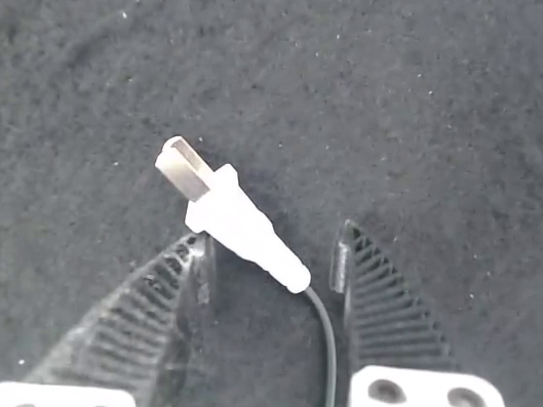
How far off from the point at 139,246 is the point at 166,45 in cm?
5.5

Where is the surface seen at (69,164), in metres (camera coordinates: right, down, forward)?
(-0.054, -0.010, 0.123)

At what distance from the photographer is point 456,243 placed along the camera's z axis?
0.141m

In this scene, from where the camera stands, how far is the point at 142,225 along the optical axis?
12.7 centimetres

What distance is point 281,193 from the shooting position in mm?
132

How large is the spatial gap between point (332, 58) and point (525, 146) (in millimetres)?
64

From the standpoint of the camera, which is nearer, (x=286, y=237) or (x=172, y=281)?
(x=172, y=281)

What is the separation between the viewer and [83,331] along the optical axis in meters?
0.089

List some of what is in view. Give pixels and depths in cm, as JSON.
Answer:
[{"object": "white two-prong plug", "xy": [231, 215], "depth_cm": 11.4}]

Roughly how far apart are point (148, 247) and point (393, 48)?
0.090 meters

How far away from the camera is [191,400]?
0.134m

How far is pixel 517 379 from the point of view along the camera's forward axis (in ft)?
0.487

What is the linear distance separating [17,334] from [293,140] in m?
0.092

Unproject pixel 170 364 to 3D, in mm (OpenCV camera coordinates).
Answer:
(-19, 31, 91)

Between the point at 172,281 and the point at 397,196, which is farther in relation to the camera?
the point at 397,196

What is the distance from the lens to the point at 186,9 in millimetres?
124

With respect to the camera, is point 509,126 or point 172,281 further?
point 509,126

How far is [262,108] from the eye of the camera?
12.9 centimetres
